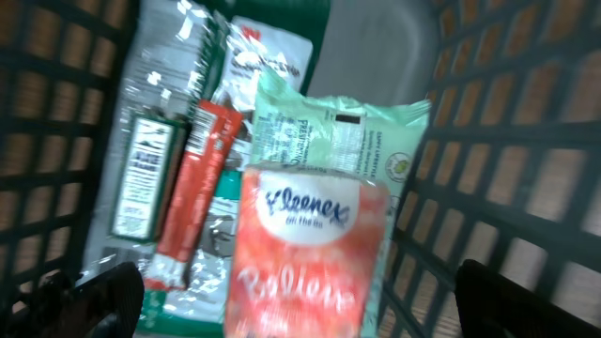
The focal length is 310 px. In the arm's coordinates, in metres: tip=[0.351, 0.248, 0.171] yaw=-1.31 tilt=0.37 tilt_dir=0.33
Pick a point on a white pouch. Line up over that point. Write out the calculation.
White pouch: pixel (272, 52)
Spot straight below the gripper: (304, 195)
Error right in the picture ≈ -0.025 m
Error up in the picture ≈ 0.108 m
Picture right, in the arm's axes = (cos(yaw), sin(yaw)) = (cos(-1.31), sin(-1.31)) = (0.258, -0.966)
Picture up, in the arm's axes = (-sin(yaw), cos(yaw)) = (0.966, 0.258)
Move = error right × picture right + error up × picture up = -0.025 × (0.258, -0.966) + 0.108 × (0.966, 0.258) = (0.098, 0.052) m
New position = tip + move = (0.351, 0.248) + (0.098, 0.052) = (0.449, 0.300) m
Length of the move = √(0.098² + 0.052²) = 0.111 m
Lined up to begin with (within 0.02 m)? 0.111 ≥ 0.02, so no
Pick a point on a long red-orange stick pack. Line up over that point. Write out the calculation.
Long red-orange stick pack: pixel (192, 178)
Spot straight below the gripper: (304, 195)
Error right in the picture ≈ -0.082 m
Error up in the picture ≈ 0.015 m
Picture right, in the arm's axes = (cos(yaw), sin(yaw)) = (cos(-1.31), sin(-1.31)) = (0.258, -0.966)
Picture up, in the arm's axes = (-sin(yaw), cos(yaw)) = (0.966, 0.258)
Move = error right × picture right + error up × picture up = -0.082 × (0.258, -0.966) + 0.015 × (0.966, 0.258) = (-0.007, 0.083) m
New position = tip + move = (0.351, 0.248) + (-0.007, 0.083) = (0.344, 0.331) m
Length of the move = √((-0.007)² + 0.083²) = 0.083 m
Lined up to begin with (within 0.02 m)? 0.083 ≥ 0.02, so no
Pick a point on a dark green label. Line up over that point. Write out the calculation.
Dark green label: pixel (146, 174)
Spot straight below the gripper: (304, 195)
Error right in the picture ≈ -0.109 m
Error up in the picture ≈ 0.020 m
Picture right, in the arm's axes = (cos(yaw), sin(yaw)) = (cos(-1.31), sin(-1.31)) = (0.258, -0.966)
Picture up, in the arm's axes = (-sin(yaw), cos(yaw)) = (0.966, 0.258)
Move = error right × picture right + error up × picture up = -0.109 × (0.258, -0.966) + 0.020 × (0.966, 0.258) = (-0.009, 0.110) m
New position = tip + move = (0.351, 0.248) + (-0.009, 0.110) = (0.342, 0.358) m
Length of the move = √((-0.009)² + 0.110²) = 0.110 m
Lined up to begin with (within 0.02 m)? 0.110 ≥ 0.02, so no
